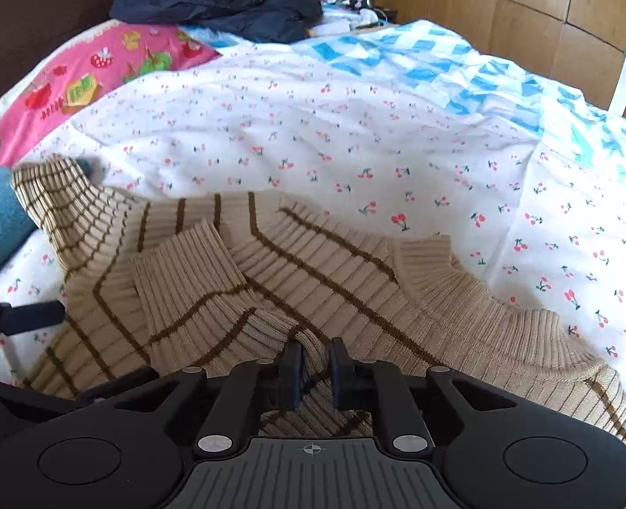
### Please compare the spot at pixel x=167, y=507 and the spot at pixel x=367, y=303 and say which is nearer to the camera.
the spot at pixel x=167, y=507

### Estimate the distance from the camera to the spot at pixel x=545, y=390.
13 cm

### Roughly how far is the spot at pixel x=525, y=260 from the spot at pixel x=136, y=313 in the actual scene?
29 cm

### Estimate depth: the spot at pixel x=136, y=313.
19 cm

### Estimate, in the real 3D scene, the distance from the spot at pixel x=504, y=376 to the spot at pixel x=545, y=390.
3 cm

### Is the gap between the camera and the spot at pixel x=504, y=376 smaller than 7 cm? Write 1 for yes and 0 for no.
0

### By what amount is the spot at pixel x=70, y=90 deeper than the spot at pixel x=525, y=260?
16 cm

